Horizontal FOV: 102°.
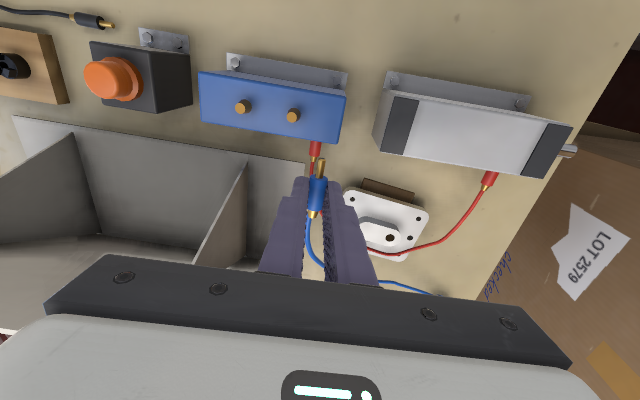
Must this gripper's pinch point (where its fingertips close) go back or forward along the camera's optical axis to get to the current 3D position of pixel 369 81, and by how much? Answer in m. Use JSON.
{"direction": "forward", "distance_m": 0.113}

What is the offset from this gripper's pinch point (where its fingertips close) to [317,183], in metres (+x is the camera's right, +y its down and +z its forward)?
(0.001, -0.006, -0.016)

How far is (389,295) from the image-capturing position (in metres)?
0.078

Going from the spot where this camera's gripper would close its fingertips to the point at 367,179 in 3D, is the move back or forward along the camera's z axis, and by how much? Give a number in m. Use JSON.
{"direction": "forward", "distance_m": 0.167}

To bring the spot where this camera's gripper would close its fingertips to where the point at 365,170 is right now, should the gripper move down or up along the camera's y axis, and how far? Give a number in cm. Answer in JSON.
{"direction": "up", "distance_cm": 3.7}

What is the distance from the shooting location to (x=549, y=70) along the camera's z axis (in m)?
0.305

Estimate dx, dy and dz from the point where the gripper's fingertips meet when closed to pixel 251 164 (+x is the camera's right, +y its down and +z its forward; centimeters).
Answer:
(-9.7, -4.6, 16.9)

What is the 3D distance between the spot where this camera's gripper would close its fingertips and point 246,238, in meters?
0.270

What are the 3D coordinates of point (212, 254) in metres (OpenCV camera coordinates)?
(-0.122, 0.062, 0.293)

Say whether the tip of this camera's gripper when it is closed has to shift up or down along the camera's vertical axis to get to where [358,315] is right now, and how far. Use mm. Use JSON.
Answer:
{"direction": "down", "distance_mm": 37}

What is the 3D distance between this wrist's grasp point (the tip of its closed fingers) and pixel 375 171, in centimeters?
18.9

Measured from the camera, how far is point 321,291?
0.074 metres

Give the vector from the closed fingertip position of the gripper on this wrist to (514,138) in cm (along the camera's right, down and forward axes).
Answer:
(20.2, -5.7, 5.7)

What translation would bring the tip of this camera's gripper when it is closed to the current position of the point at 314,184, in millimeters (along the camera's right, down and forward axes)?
(-1, -6, -15)

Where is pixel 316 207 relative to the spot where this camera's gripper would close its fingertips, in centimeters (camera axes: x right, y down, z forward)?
(0.1, 1.2, -0.7)

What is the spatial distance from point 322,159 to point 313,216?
0.047m

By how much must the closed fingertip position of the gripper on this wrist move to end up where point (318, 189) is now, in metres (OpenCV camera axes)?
(0.002, -0.002, -0.014)

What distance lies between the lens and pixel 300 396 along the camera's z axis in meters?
0.047
